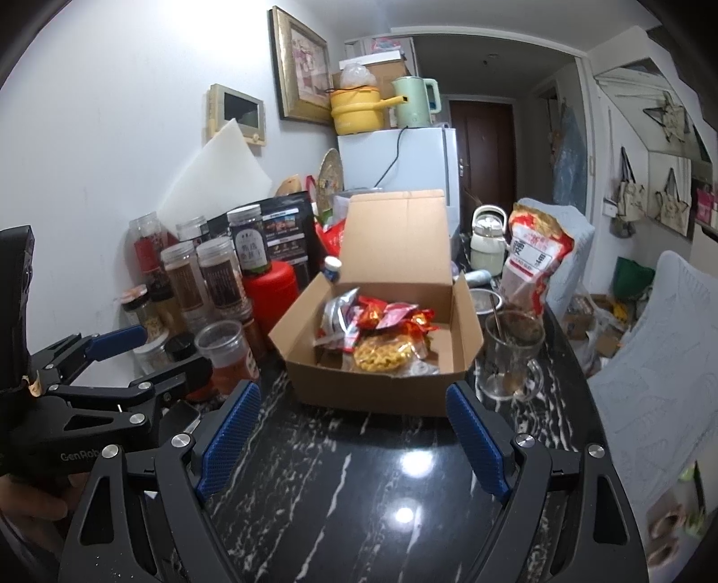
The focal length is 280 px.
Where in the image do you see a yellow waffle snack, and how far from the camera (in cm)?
[382,354], 37.7 cm

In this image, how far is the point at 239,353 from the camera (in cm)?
38.7

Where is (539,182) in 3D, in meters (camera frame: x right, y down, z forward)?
(2.247, -1.499, 2.544)

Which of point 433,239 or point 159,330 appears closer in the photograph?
point 159,330

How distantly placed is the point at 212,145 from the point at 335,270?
421mm

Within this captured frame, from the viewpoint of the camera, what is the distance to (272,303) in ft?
1.536

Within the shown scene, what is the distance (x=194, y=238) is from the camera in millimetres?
408

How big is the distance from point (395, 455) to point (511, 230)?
444 mm

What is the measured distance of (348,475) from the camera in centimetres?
28.7

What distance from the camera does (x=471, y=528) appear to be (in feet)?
0.658

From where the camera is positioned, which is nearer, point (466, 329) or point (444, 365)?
point (466, 329)

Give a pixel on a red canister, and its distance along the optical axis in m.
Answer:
[268,291], 0.459 m

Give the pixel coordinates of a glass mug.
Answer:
[512,354]

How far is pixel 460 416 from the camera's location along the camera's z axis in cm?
10.4

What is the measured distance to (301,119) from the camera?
845 mm

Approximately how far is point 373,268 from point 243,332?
27.5cm

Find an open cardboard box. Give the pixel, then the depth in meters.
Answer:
[382, 393], 0.336 meters

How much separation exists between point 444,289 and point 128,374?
0.621 m

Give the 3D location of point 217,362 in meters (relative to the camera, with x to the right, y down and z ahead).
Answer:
(-0.202, 0.084, 0.371)

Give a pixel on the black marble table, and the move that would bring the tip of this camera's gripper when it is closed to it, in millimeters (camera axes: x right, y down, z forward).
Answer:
(359, 470), offset (6, 161, 161)

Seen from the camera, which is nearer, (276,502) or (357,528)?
(357,528)

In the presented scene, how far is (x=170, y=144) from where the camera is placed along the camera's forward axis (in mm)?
409
